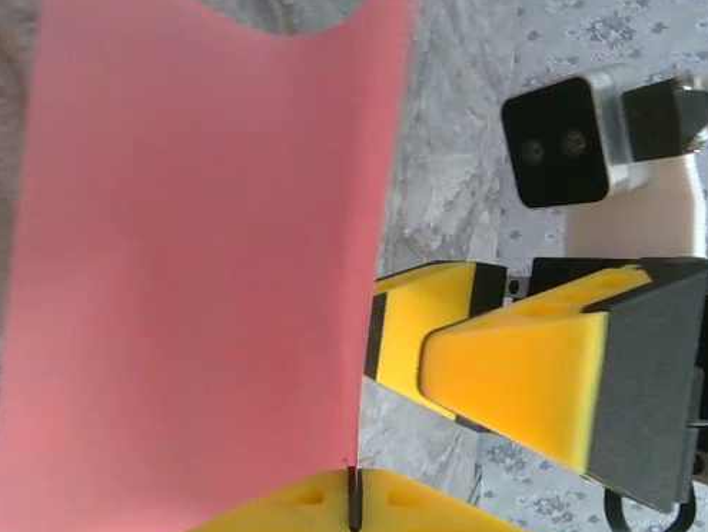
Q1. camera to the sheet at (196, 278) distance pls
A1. 16.0 centimetres

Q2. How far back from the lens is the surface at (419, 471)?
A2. 43.5 centimetres

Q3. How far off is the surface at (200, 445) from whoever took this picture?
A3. 16.4 centimetres

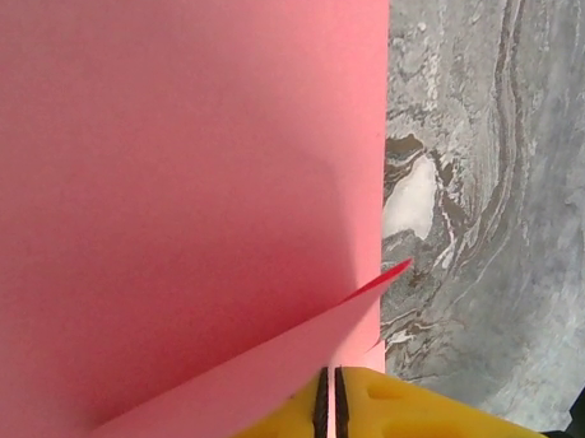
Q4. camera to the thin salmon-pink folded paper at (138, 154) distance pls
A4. 6.0 centimetres

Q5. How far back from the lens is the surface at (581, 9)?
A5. 12.2 centimetres

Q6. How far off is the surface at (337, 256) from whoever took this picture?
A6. 9.1 centimetres

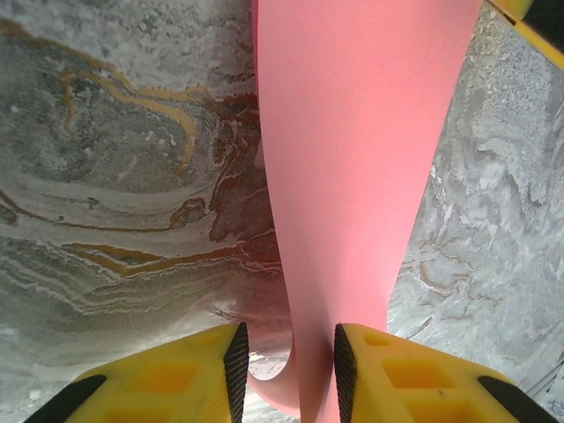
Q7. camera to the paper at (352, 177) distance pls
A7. 11.9 centimetres

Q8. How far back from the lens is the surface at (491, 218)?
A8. 19.7 centimetres

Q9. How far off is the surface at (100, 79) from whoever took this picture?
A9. 6.8 centimetres

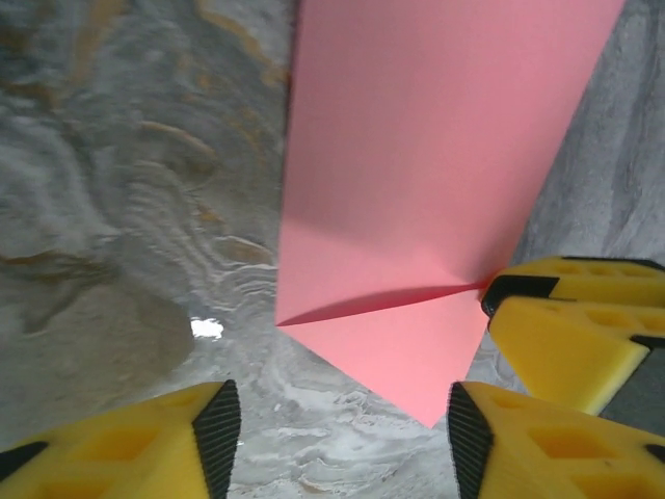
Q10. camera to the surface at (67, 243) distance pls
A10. 7.1 centimetres

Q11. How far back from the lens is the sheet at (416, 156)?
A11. 11.4 centimetres

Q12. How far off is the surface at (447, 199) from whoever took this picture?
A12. 13.0 centimetres

